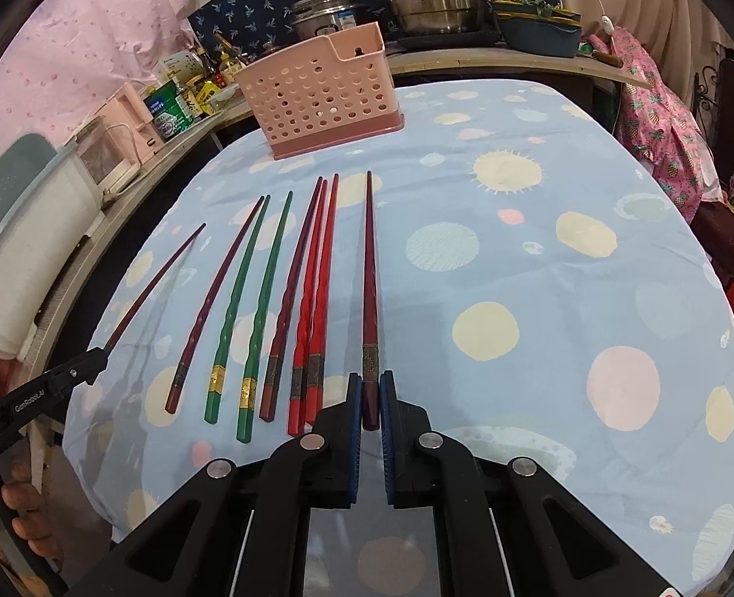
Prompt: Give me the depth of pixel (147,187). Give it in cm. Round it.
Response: 42 cm

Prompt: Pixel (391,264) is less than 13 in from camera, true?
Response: yep

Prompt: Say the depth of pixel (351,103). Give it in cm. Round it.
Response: 31 cm

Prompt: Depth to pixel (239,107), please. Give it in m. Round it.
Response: 0.67 m

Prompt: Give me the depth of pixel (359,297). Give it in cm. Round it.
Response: 19 cm

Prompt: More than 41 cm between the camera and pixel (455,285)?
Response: nope

